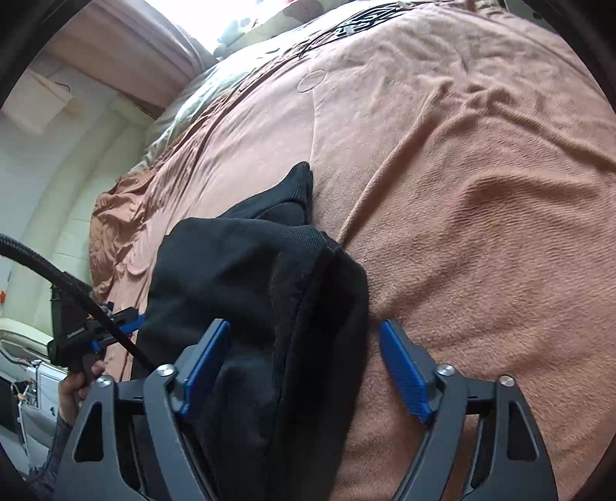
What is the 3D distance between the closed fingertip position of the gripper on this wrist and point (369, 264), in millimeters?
55

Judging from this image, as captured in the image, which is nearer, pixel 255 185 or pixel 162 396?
pixel 162 396

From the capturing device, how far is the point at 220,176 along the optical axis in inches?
15.33

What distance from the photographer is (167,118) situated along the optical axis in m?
0.958

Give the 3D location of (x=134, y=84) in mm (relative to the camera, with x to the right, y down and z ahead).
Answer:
(-1093, -1106, 928)

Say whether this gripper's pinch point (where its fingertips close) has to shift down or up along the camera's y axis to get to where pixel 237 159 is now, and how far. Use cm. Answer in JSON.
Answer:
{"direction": "up", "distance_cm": 20.6}

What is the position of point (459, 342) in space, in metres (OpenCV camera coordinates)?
(0.074, 0.040, 0.099)

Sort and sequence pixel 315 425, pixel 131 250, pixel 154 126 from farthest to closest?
pixel 154 126, pixel 131 250, pixel 315 425

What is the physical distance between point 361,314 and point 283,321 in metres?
0.042

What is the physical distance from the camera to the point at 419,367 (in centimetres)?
7.6

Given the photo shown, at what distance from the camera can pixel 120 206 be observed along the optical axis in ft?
2.350

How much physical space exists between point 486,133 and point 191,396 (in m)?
0.215

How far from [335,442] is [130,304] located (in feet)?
1.812

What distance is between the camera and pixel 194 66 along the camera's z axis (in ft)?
3.111

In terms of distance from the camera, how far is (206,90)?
2.493ft

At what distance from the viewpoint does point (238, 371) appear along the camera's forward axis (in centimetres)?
12.8

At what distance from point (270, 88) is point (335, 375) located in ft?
1.758

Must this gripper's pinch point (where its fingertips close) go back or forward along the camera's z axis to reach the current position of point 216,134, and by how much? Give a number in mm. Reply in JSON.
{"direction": "forward", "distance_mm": 362}

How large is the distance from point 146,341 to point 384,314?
0.171 metres

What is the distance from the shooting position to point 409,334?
116 mm

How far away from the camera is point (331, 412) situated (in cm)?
11.6

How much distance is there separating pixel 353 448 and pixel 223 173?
0.422 metres

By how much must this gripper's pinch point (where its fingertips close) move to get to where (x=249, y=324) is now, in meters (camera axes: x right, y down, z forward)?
(-0.037, 0.002, 0.013)

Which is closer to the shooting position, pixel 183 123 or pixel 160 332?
pixel 160 332

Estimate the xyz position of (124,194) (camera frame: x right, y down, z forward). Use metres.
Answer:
(-0.730, -0.266, 0.744)

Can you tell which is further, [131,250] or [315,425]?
[131,250]

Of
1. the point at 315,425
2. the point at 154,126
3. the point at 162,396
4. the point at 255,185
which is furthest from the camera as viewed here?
the point at 154,126
